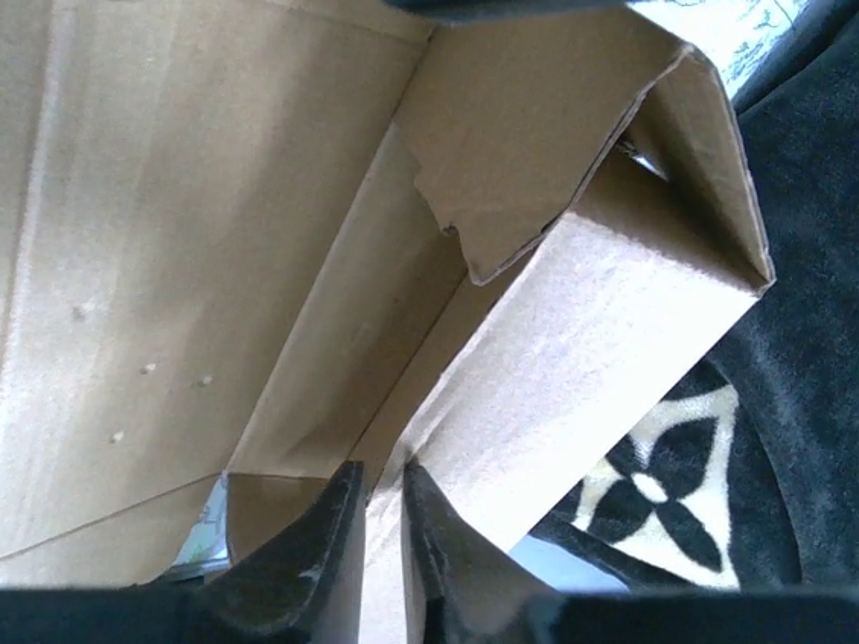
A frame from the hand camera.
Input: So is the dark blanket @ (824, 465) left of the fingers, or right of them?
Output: Confirmed: right.
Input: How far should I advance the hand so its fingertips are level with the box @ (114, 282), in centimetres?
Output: About 3.0cm, forward only.
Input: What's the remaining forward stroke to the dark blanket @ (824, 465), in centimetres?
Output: That'd be 9.8cm.
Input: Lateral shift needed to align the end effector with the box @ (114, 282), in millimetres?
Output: It comes to 62mm left.
